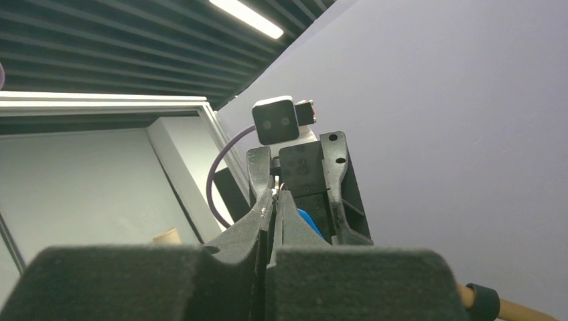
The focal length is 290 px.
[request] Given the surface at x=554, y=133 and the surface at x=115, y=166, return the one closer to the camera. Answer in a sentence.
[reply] Between the surface at x=554, y=133 and the surface at x=115, y=166, the one closer to the camera is the surface at x=554, y=133.
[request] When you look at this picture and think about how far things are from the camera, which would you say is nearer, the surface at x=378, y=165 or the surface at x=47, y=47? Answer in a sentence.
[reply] Comparing the surface at x=378, y=165 and the surface at x=47, y=47, the smaller distance from the camera belongs to the surface at x=378, y=165.
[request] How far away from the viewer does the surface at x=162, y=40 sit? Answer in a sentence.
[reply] From the viewpoint of this photo, the surface at x=162, y=40 is 252 cm away.
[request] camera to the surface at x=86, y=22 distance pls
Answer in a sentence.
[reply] Relative to the camera, the surface at x=86, y=22 sits at a depth of 203 cm.
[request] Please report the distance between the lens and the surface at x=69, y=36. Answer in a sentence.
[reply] From the viewpoint of this photo, the surface at x=69, y=36 is 207 cm away.
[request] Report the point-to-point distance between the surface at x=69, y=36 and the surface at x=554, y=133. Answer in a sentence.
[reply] The surface at x=69, y=36 and the surface at x=554, y=133 sit about 272 cm from each other.
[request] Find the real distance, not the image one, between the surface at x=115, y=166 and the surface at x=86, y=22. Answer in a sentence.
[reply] Between the surface at x=115, y=166 and the surface at x=86, y=22, the distance is 148 cm.
